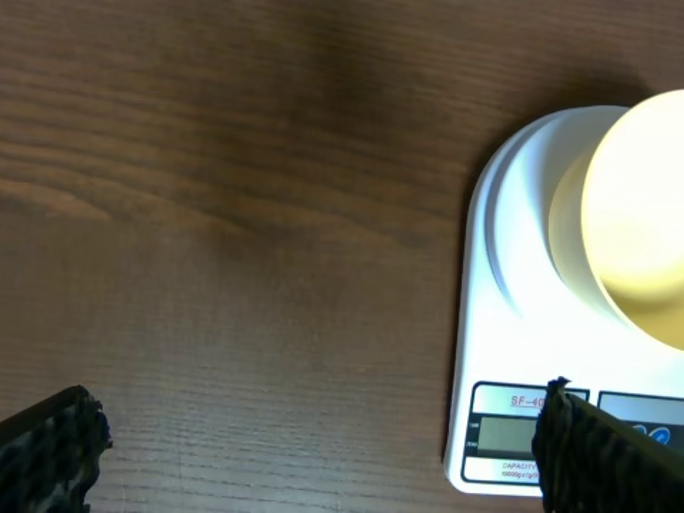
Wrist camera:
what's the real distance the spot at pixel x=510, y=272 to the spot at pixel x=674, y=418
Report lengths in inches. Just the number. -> 5.2
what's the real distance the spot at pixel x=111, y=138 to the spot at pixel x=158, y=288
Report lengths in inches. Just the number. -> 3.4
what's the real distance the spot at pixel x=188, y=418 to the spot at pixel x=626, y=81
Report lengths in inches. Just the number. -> 13.3
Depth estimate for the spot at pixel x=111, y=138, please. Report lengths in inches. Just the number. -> 9.8
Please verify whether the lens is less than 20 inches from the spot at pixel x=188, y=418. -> yes
